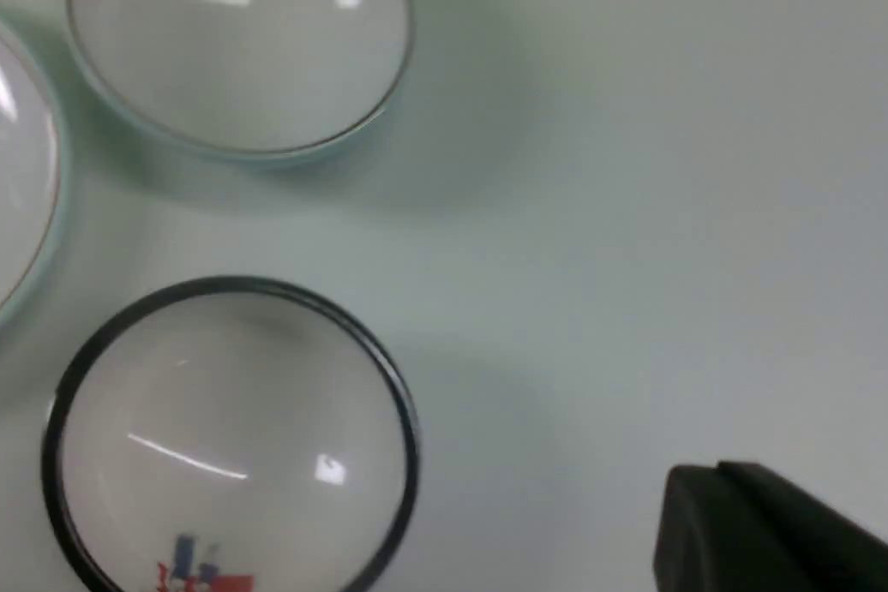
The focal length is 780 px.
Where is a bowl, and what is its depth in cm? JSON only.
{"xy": [229, 459], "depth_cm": 27.4}
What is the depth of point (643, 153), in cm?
35.8
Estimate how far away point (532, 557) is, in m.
0.30
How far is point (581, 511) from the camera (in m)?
0.31
